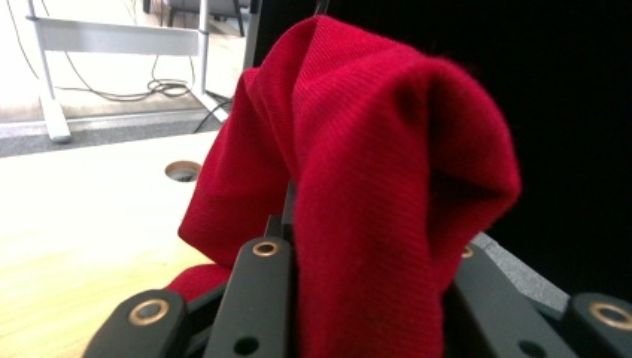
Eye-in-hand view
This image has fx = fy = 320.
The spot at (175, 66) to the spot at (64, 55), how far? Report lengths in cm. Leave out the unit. 61.5
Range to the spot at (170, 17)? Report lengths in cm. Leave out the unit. 288.2
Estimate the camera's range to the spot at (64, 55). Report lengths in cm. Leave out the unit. 186.0
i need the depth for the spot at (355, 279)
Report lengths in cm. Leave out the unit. 5.3
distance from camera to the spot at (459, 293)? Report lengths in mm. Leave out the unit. 64
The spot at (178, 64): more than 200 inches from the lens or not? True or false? false
